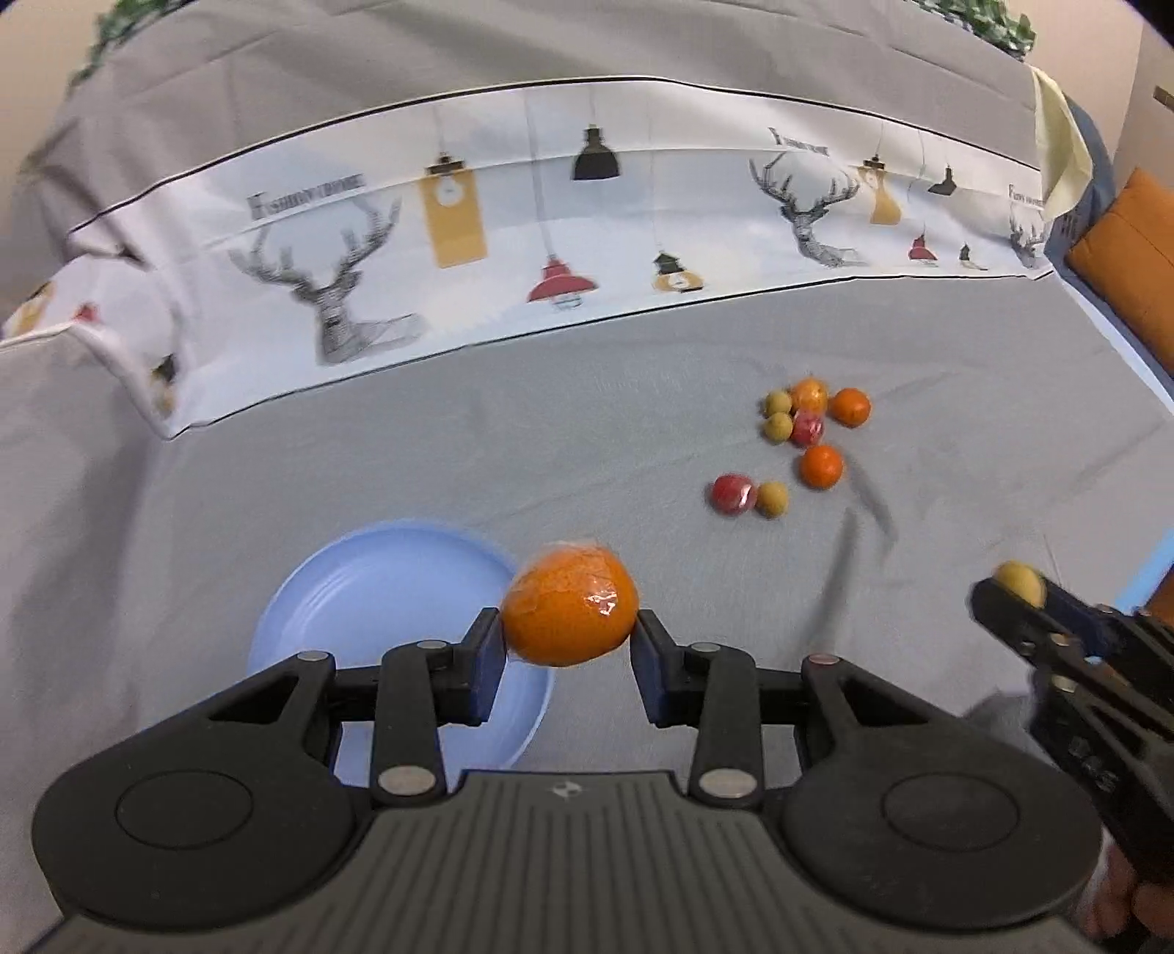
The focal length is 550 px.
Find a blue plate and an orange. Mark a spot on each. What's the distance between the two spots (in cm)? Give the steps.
Blue plate: at (381, 588), depth: about 35.9 cm
Orange: at (572, 604), depth: about 13.6 cm
Gap in the image plane: about 13.7 cm
Depth gap = 35.9 - 13.6 = 22.3 cm
Straight-line distance = sqrt(gap in the image plane^2 + depth gap^2) = sqrt(13.7^2 + 22.3^2) = 26.2 cm
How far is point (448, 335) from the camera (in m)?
0.544
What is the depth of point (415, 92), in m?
0.443
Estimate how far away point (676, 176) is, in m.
0.569
